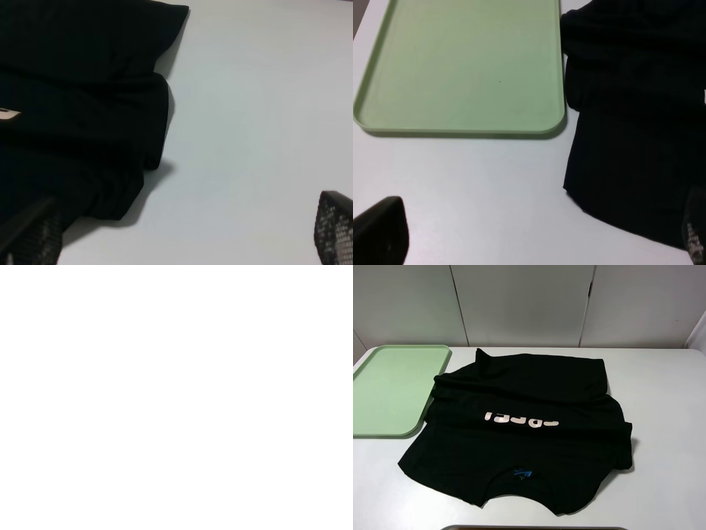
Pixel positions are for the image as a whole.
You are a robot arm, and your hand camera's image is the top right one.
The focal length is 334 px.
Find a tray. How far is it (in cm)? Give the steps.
Pixel: (464, 71)
Opposite edges: (365, 69), (563, 69)
Span in pixels = 563 - 365 = 198 px
True span ≈ 25.6 cm
Depth = focal length × true span / span in pixels = 334 × 25.6 / 198 = 43.2 cm
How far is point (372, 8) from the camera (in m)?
0.509
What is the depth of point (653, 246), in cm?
33.1
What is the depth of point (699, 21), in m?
0.499
